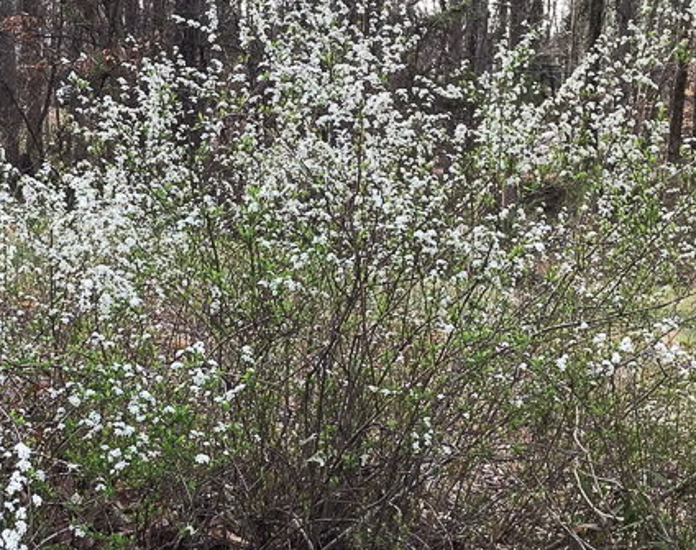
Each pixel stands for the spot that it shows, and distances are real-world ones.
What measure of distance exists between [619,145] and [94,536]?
2.93 metres

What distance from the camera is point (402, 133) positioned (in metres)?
3.61

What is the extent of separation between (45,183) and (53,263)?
857 mm

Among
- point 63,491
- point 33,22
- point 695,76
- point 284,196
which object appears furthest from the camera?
point 695,76

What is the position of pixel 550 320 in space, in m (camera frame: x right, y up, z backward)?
(0.83, -0.19, -3.66)

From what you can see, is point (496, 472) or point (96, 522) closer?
point (96, 522)

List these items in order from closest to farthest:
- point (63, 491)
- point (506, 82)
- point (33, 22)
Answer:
point (63, 491)
point (506, 82)
point (33, 22)

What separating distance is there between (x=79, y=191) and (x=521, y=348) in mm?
2122

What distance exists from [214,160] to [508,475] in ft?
6.38

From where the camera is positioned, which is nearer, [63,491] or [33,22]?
[63,491]

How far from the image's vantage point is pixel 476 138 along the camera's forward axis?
4.33 metres

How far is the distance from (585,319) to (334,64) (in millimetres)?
1499

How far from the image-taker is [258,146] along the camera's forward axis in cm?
431

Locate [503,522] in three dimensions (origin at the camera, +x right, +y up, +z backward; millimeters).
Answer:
(671, -1078, -3859)

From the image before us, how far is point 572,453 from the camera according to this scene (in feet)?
11.5

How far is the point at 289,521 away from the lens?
332cm

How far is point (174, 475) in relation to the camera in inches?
122

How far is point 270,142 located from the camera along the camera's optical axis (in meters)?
4.40

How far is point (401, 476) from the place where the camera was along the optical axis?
332cm

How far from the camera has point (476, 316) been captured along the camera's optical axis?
3.51m

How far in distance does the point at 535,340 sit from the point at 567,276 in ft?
1.42

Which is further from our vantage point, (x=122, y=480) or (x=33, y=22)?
(x=33, y=22)

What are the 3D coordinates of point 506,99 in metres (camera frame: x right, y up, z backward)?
(0.73, 0.82, -4.13)
